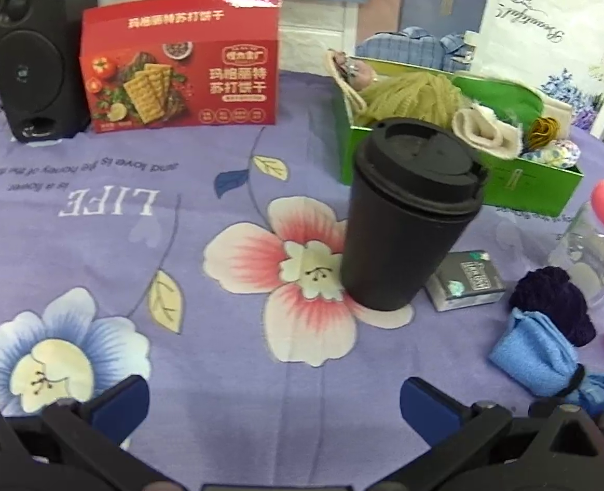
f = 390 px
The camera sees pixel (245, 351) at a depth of 9.6 inches.
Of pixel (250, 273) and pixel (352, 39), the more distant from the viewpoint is pixel (352, 39).
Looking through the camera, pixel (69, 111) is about 15.7 inches away.
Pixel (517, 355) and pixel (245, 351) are 7.6 inches apart.
